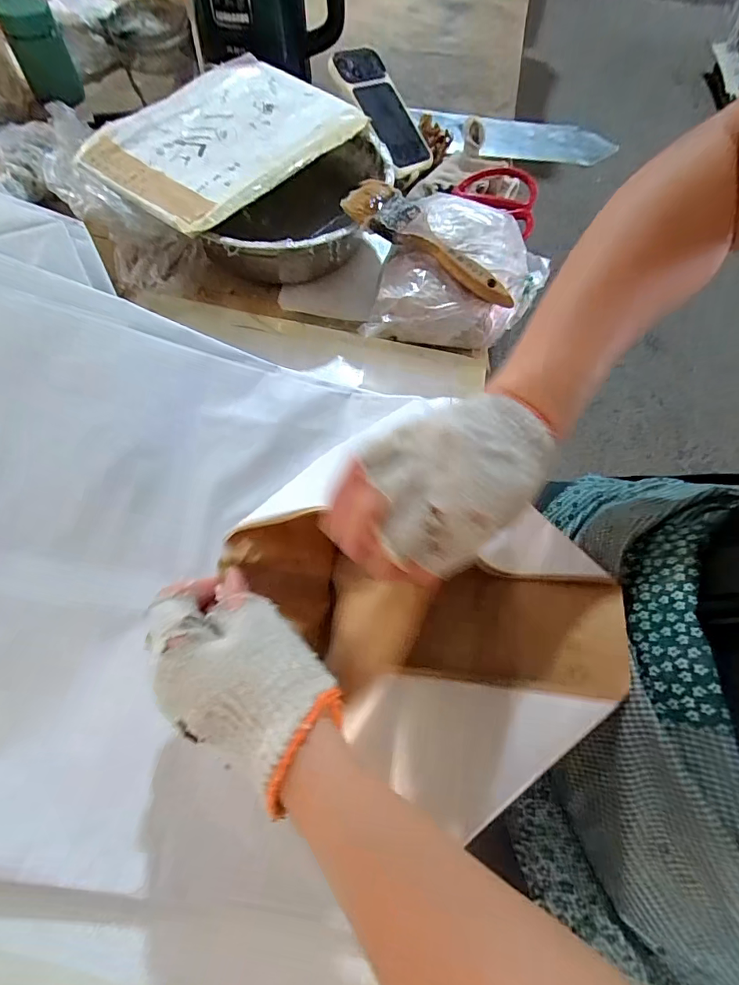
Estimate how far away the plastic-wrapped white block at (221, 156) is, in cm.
45.6
